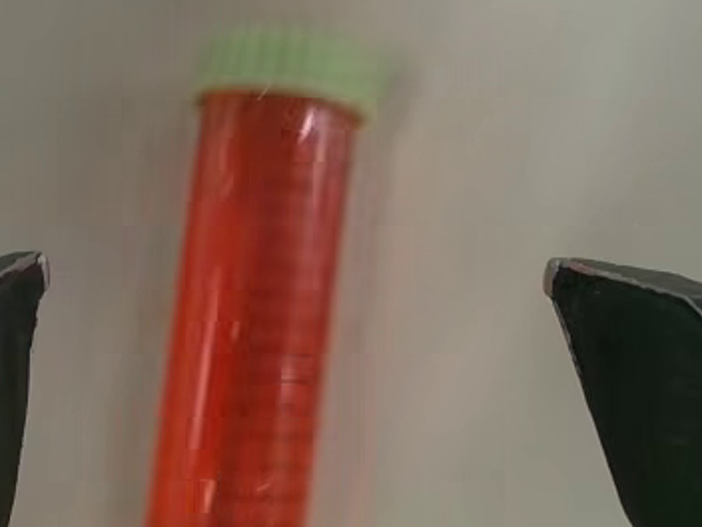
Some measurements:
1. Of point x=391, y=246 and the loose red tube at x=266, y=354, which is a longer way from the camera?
Point x=391, y=246 is deeper.
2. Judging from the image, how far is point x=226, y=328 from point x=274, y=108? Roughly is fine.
4 cm
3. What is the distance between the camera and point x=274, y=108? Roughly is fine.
Roughly 14 cm.
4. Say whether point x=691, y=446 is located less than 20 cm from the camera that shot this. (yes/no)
yes
